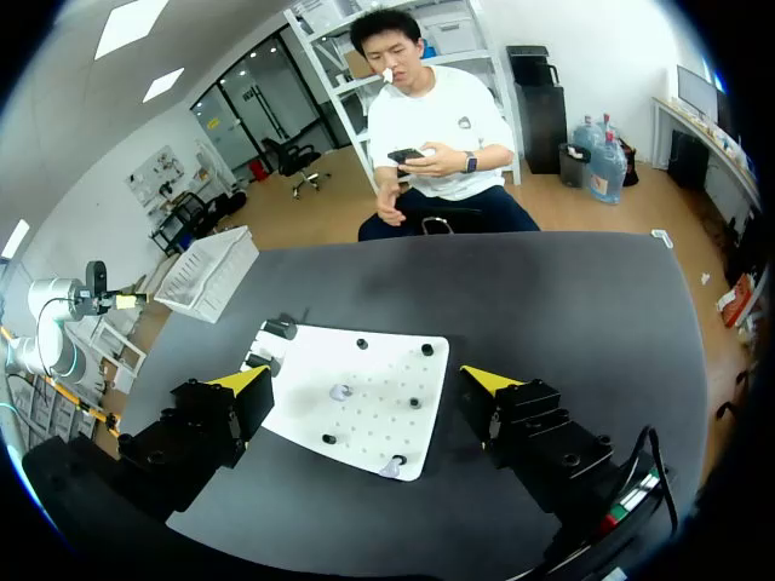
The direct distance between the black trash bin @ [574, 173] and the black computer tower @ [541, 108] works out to fifty-two centimetres.
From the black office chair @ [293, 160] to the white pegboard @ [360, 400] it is two hundred eighty centimetres.
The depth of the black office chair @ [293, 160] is two hundred forty-eight centimetres.
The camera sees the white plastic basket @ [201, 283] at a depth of sixty-five centimetres.
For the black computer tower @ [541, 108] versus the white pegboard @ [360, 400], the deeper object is the black computer tower.
